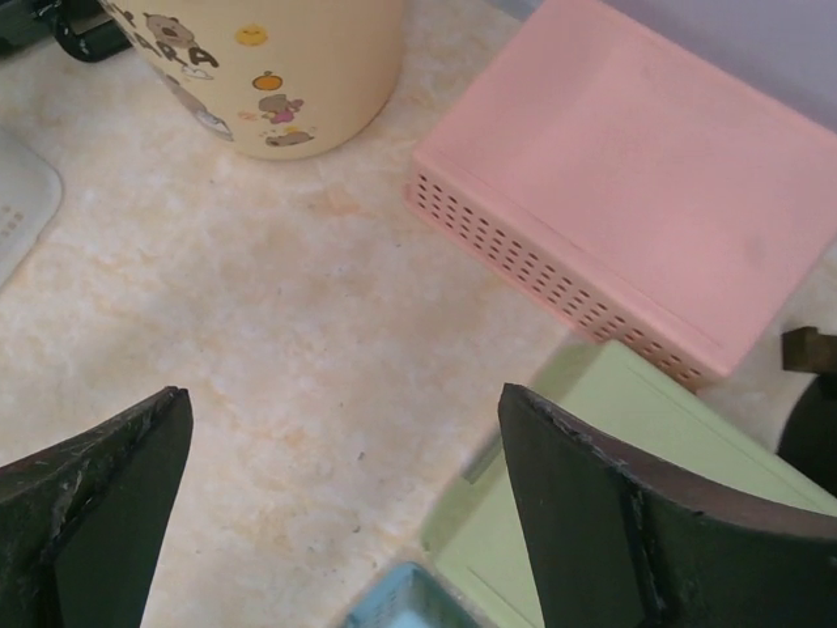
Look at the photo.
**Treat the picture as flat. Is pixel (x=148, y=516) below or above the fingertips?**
Below.

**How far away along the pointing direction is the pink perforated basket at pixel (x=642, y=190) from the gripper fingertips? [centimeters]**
Approx. 24.2 centimeters.

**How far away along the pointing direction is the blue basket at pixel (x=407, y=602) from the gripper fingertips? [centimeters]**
Approx. 1.5 centimeters.

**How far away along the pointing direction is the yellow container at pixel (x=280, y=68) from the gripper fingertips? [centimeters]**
Approx. 29.2 centimeters.

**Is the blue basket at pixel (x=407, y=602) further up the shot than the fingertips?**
No.

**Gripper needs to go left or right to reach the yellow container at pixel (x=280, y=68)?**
Left.

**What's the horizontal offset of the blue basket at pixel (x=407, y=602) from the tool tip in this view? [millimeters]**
Right 35 millimeters.

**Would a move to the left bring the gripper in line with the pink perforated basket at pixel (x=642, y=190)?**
No.

